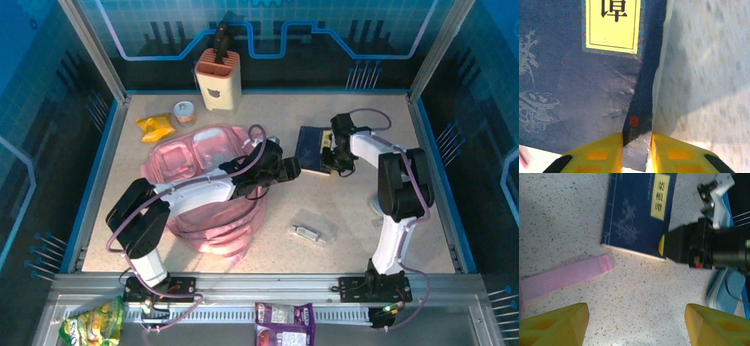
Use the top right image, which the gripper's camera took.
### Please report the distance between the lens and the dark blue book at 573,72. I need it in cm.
I'd say 8.7 cm.

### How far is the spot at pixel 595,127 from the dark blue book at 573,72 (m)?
approx 0.039 m

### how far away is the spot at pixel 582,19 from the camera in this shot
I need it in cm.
I'd estimate 7.6 cm.

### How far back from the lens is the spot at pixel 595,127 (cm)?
Approximately 9.5 cm.

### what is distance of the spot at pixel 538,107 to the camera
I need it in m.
Maybe 0.100 m.

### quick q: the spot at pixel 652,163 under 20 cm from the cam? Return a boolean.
true

